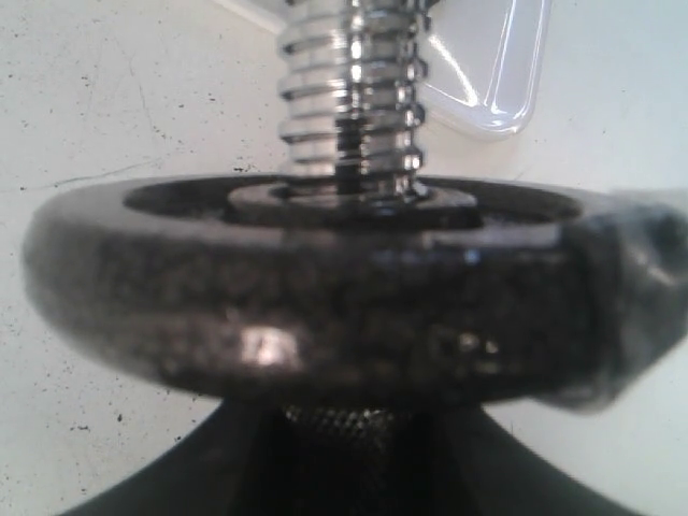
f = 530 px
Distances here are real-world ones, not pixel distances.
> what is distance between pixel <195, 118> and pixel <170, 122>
Looks like 0.009 m.
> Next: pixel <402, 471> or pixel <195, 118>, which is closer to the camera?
Pixel <402, 471> is nearer the lens.
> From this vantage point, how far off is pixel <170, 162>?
Depth: 0.189 m.
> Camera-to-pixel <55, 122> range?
Pixel <55, 122> sits about 0.178 m away.
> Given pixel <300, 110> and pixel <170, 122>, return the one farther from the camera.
Probably pixel <170, 122>.
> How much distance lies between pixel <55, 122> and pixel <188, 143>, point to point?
approx 0.043 m
